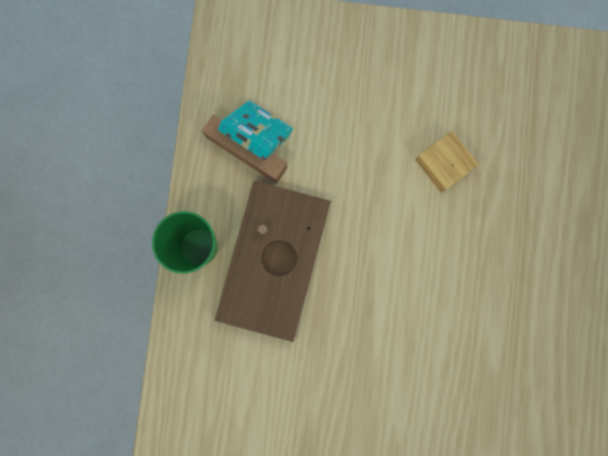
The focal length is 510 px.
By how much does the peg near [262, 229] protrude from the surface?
approx. 3 cm
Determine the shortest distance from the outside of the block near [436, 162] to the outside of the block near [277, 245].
approx. 15 cm
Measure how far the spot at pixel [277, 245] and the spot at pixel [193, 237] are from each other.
approx. 13 cm
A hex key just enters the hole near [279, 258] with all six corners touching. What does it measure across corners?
approx. 5 cm
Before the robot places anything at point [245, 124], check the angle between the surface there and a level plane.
approx. 44°
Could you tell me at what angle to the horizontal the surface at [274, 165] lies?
approx. 0°
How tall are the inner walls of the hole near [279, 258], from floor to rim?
approx. 2 cm
